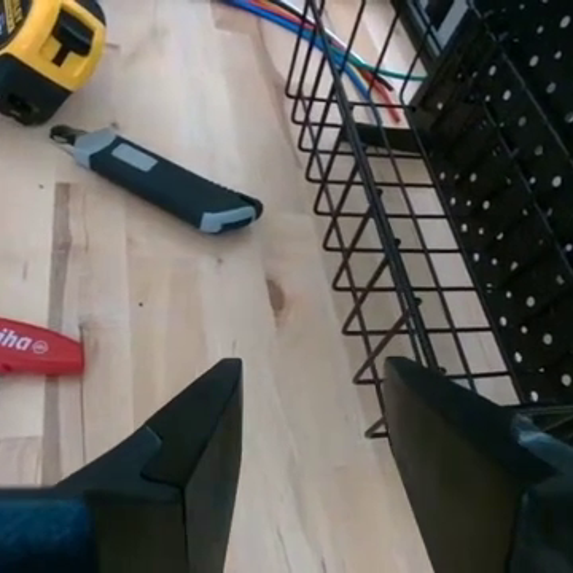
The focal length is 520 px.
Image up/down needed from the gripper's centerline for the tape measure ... Up.
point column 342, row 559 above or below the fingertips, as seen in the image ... Below.
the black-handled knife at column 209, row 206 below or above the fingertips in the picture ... Above.
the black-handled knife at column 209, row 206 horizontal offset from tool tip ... 5 centimeters left.
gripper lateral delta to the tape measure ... 14 centimeters left.
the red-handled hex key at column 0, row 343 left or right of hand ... Left.
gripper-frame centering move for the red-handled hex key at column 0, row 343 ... 14 centimeters left and 6 centimeters down.
